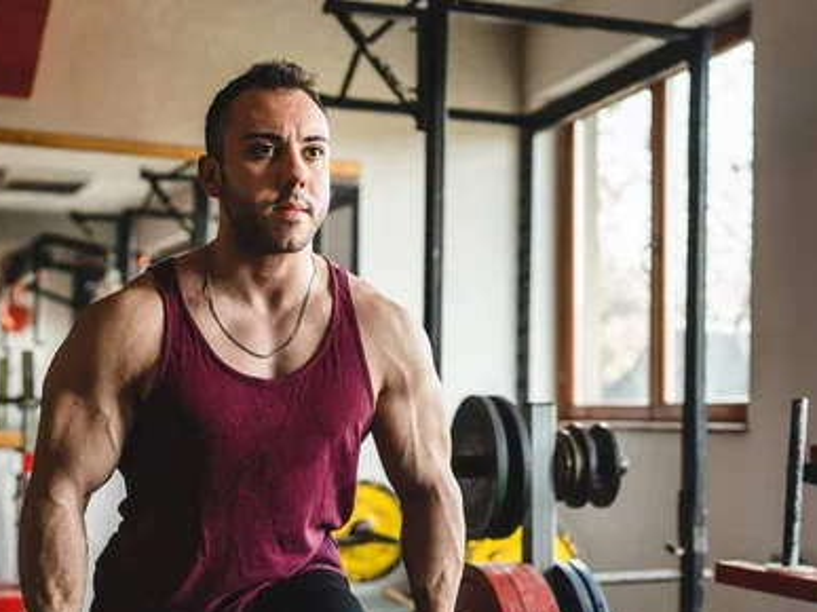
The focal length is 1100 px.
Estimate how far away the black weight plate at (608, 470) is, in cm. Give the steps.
Endpoints: (605, 424), (608, 507)
Real size ~ 20.2 cm
Size in pixels = sqrt((608 - 605)**2 + (507 - 424)**2) = 83 px
Distance from the camera = focal length * real size / size in pixels = 1100 * 20.2 / 83 = 267.7 cm
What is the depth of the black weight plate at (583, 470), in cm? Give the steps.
Endpoints: (576, 424), (583, 506)
Real size ~ 19.9 cm
Size in pixels = sqrt((583 - 576)**2 + (506 - 424)**2) = 82 px
Distance from the camera = focal length * real size / size in pixels = 1100 * 19.9 / 82 = 267.0 cm
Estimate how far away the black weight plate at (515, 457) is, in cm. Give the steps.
Endpoints: (504, 397), (510, 535)
Real size ~ 31.1 cm
Size in pixels = sqrt((510 - 504)**2 + (535 - 397)**2) = 138 px
Distance from the camera = focal length * real size / size in pixels = 1100 * 31.1 / 138 = 247.9 cm
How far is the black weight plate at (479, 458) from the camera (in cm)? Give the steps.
Endpoints: (477, 395), (482, 539)
Real size ~ 32.7 cm
Size in pixels = sqrt((482 - 477)**2 + (539 - 395)**2) = 144 px
Distance from the camera = focal length * real size / size in pixels = 1100 * 32.7 / 144 = 249.8 cm
